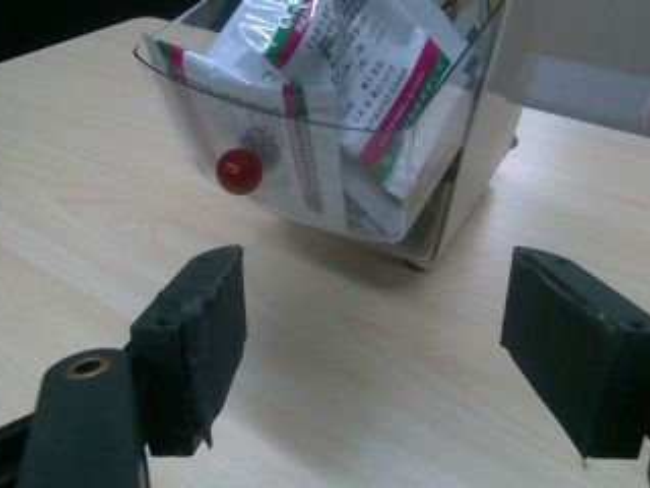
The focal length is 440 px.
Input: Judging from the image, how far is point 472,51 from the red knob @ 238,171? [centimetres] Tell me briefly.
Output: Roughly 9.6 cm in a straight line.
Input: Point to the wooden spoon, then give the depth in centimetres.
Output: I can't spot any wooden spoon.
